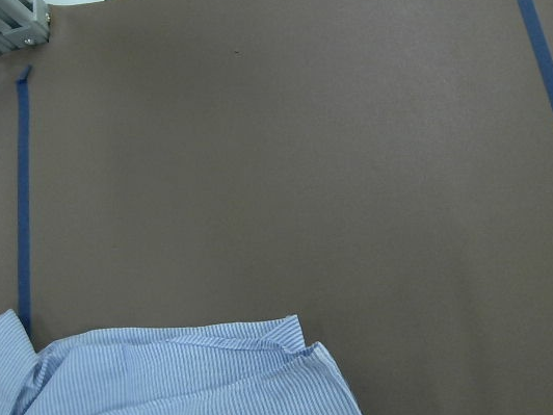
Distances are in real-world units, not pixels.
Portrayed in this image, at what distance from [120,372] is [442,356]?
214 mm

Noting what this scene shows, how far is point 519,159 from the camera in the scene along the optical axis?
0.31m

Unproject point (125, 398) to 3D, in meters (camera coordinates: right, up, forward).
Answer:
(-0.102, -0.129, 0.332)

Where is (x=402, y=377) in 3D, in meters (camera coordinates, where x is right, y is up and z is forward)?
(0.079, -0.106, 0.298)

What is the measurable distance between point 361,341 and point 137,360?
152 millimetres

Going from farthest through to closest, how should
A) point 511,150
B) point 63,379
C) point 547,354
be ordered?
point 63,379, point 511,150, point 547,354

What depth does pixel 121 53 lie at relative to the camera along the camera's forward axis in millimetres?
399

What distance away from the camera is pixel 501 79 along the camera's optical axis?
33.0cm

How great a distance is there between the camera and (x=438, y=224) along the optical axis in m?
0.32

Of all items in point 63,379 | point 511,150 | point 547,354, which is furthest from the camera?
point 63,379

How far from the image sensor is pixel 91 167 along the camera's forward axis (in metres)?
0.38

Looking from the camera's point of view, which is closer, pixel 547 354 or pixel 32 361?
pixel 547 354

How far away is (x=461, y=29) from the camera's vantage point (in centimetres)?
34.4

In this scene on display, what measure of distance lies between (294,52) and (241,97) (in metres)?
0.05

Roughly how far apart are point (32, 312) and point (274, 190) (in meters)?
0.20

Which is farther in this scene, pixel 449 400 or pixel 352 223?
pixel 352 223

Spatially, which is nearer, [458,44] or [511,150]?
[511,150]

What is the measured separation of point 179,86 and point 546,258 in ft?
0.95

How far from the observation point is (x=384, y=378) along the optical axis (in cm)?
30.0

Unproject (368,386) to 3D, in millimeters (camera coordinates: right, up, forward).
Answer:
(58, -112, 301)

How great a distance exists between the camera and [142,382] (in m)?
0.33

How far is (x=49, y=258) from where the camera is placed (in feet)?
1.21

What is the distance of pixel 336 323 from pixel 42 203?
0.24m
